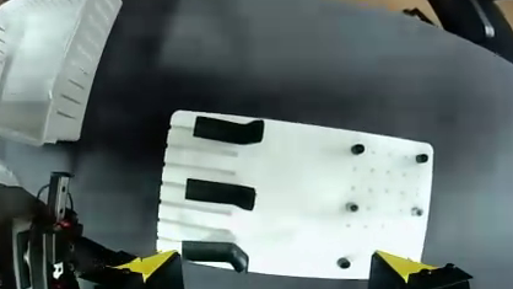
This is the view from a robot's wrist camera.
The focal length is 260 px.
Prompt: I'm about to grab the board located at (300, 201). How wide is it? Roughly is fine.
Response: 0.16 m

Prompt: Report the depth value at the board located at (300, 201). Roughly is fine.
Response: 0.26 m

